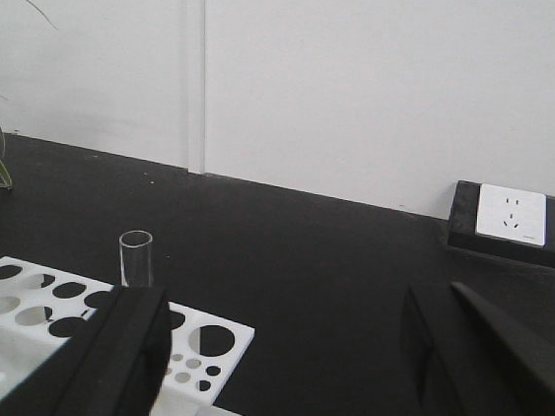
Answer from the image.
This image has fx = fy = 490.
<question>depth from camera for point (396,375)
Reply in plain English.</question>
<answer>The estimated depth of point (396,375) from the camera is 44.6 cm.</answer>
<question>Camera-to-point (172,252) range? Reply in plain English.</question>
<answer>The distance between the lens and point (172,252) is 61.2 cm.</answer>
<question>Which lies at the greater depth: point (506,305) or point (226,81)? Reply in plain English.</question>
<answer>As for point (506,305) and point (226,81), the farther away is point (226,81).</answer>
<question>From where this photo was taken, how far away is point (342,327)? Reply in plain English.</question>
<answer>The distance from the camera to point (342,327) comes out to 50.2 cm.</answer>
<question>So how far away from us is point (225,244) in this picture? Reply in plain English.</question>
<answer>The camera is separated from point (225,244) by 63.9 cm.</answer>
<question>What depth would a depth sensor at the camera report for point (513,187)? Reply in plain English.</question>
<answer>Looking through the camera, point (513,187) is about 70.4 cm away.</answer>
